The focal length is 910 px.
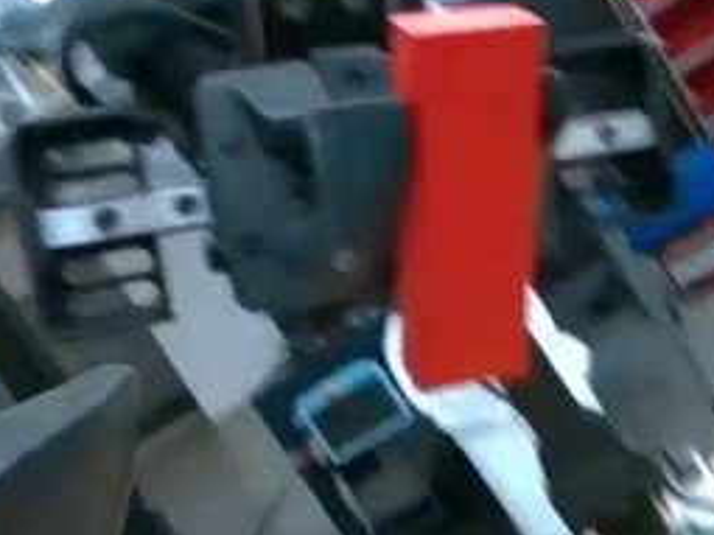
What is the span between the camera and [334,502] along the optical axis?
2.98 m

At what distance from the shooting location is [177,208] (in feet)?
0.77

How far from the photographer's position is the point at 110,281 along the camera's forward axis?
0.788 ft

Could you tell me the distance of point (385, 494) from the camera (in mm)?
2976

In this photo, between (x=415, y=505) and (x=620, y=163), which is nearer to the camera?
(x=620, y=163)

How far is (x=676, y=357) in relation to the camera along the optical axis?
126.76 inches

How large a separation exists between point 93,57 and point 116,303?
11.8 centimetres

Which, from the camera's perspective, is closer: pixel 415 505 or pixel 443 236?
pixel 443 236

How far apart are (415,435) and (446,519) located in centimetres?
30.8

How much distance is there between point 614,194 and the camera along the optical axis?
28.4cm

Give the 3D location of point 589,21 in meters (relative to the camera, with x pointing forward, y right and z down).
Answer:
(4.533, 1.188, -1.256)

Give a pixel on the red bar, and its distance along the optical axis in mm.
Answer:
[463,183], 177 mm

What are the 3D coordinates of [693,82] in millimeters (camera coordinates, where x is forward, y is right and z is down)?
(4264, 1617, -888)

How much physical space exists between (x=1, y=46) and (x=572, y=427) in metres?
4.30

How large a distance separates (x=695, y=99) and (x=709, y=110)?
0.282 feet

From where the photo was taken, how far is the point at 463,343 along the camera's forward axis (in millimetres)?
194

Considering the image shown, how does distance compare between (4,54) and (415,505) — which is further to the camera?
(4,54)

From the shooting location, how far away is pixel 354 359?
9.266ft
